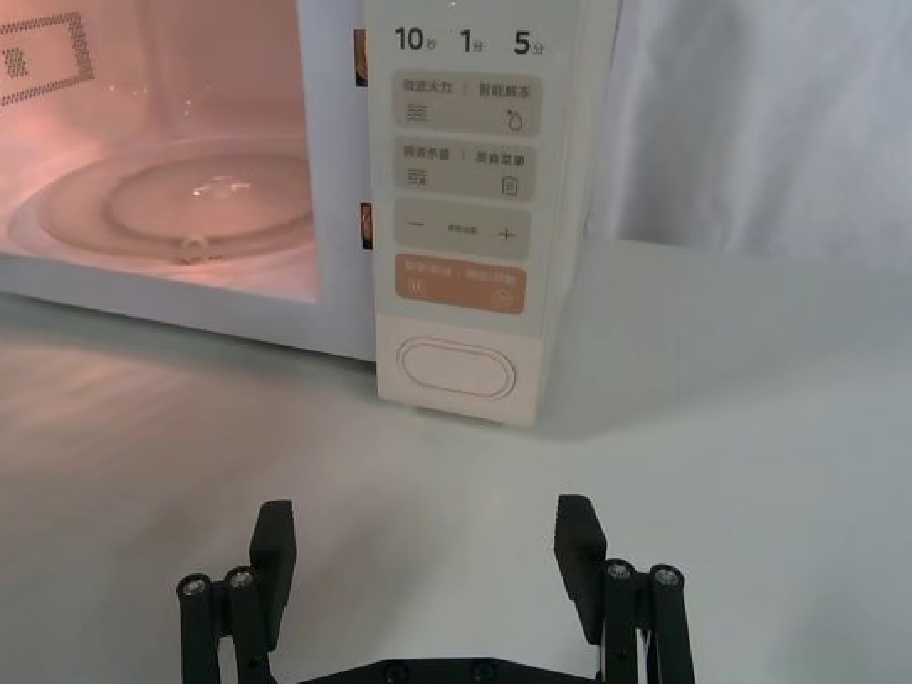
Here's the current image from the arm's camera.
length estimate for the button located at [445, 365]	6 cm
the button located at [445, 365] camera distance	32 cm
